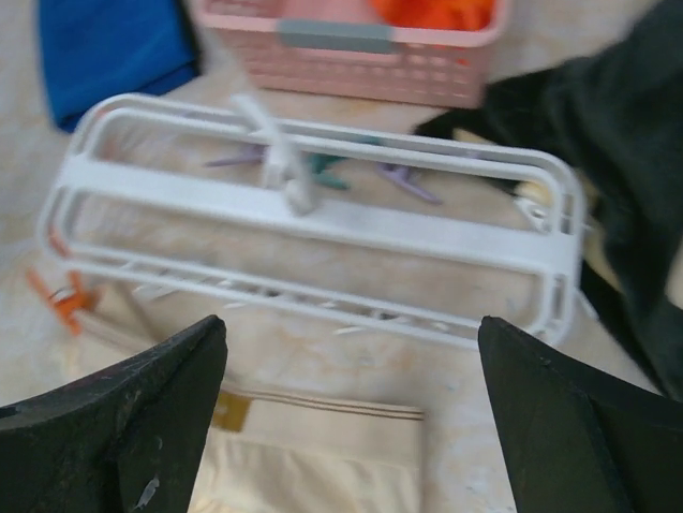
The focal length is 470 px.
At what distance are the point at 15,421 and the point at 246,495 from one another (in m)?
0.263

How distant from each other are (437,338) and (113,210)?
28.3 centimetres

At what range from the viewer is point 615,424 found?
2.66 inches

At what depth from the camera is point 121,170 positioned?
0.331 meters

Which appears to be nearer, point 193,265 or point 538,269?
point 538,269

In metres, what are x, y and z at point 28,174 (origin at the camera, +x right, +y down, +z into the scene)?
(-0.278, -0.073, 0.426)

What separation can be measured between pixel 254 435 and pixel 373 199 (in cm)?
18.5

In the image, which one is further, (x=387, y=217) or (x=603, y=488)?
(x=387, y=217)

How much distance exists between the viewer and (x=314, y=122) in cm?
37.9

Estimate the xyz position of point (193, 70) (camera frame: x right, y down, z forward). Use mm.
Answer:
(-129, -164, 415)

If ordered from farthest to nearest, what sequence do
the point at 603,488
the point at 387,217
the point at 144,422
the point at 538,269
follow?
the point at 387,217 > the point at 538,269 > the point at 144,422 > the point at 603,488

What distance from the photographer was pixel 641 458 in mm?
61

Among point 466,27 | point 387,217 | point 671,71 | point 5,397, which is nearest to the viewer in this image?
point 671,71

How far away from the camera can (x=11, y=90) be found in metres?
0.466

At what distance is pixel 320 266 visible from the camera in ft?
1.112

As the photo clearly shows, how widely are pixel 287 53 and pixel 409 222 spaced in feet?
0.503

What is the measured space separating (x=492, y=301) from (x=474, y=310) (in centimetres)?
1.4

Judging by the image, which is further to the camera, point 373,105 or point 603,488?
point 373,105

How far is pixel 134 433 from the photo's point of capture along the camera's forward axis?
0.090 m

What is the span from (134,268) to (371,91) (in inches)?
9.06

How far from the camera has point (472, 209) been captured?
12.94 inches

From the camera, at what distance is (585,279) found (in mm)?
290

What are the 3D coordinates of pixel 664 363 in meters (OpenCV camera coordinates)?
(0.170, 0.056, 0.232)
